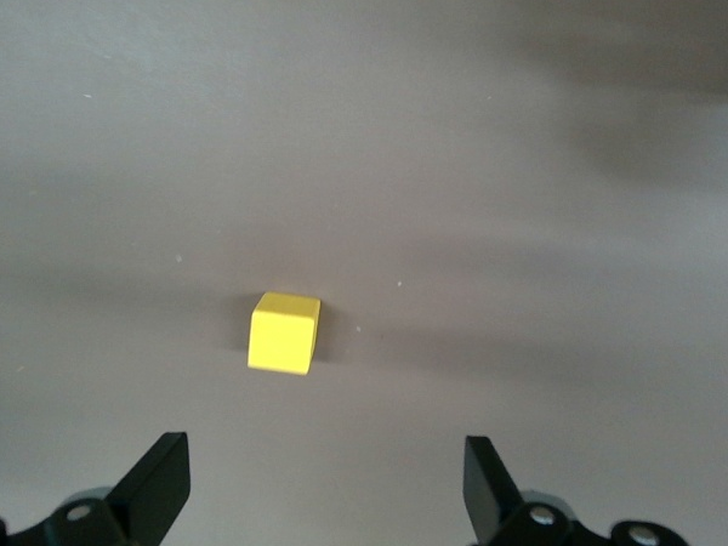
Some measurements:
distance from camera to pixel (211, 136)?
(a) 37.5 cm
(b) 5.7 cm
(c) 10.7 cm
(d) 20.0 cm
a

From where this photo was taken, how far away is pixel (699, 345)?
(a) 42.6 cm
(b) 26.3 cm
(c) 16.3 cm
a

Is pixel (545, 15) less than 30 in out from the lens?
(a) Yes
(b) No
a

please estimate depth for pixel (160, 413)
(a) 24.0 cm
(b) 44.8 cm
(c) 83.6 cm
b

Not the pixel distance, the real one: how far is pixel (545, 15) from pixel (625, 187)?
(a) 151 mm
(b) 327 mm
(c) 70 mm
a

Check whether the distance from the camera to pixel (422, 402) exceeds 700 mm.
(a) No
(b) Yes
a

